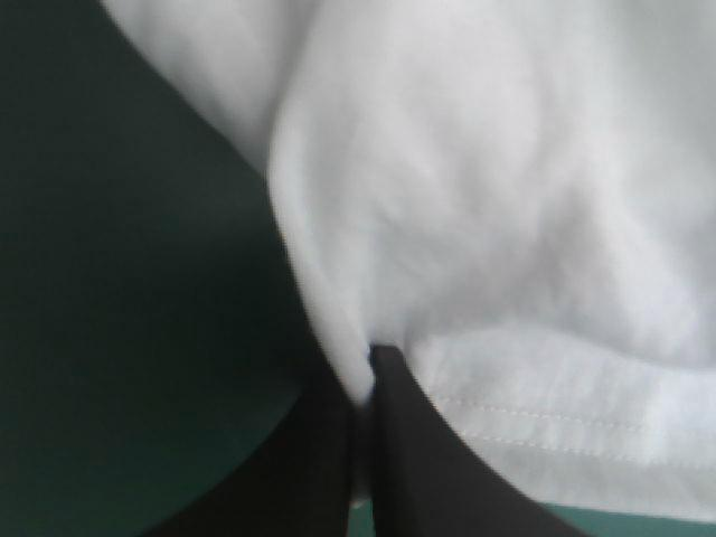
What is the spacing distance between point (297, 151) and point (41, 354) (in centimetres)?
6.4

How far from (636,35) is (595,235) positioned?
0.038m

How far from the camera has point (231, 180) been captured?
0.336 ft

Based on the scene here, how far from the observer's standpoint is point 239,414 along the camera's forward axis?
117 millimetres

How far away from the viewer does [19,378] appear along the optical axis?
111 millimetres

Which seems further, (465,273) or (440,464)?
(465,273)

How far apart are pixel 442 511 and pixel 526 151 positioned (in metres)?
0.069

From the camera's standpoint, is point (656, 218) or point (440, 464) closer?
point (440, 464)

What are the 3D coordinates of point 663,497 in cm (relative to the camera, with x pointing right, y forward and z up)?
(6.9, 12.5, -5.7)

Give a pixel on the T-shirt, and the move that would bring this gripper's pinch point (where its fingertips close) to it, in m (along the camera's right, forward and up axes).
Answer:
(503, 200), offset (0.028, -0.013, 0.040)

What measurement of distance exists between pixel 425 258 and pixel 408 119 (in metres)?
0.027

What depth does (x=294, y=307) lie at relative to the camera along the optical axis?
0.110 metres

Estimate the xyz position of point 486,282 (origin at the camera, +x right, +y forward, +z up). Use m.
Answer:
(0.026, 0.113, -0.008)

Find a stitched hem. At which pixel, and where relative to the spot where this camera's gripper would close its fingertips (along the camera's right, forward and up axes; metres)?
[558,421], offset (0.043, -0.001, -0.007)

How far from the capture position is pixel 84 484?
120mm

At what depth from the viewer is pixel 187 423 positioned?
117mm

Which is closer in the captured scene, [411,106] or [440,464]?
[440,464]

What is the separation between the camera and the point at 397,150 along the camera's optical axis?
104 millimetres

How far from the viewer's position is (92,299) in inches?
4.21
